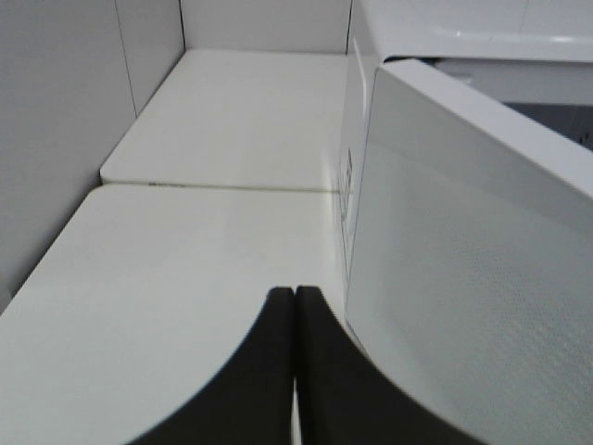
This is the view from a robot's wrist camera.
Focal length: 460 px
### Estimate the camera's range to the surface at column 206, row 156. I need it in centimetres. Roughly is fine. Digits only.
68

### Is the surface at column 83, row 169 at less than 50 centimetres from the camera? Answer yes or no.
No.

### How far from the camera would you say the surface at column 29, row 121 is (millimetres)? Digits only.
493

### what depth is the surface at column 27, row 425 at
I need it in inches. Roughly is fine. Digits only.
14

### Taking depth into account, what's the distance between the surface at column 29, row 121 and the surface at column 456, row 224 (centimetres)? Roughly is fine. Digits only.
45

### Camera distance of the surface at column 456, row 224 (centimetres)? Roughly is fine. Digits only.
25

